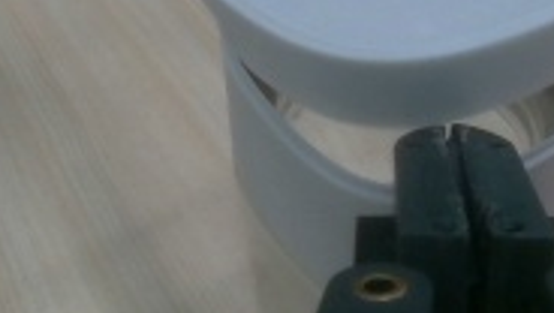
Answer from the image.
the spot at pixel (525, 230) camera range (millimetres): 73
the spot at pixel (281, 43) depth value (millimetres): 101
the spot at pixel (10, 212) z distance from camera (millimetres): 243
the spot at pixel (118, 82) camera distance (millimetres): 287
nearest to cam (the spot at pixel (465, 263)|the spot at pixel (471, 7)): spot at pixel (465, 263)
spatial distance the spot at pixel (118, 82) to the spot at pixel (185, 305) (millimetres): 114
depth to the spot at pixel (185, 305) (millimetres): 213
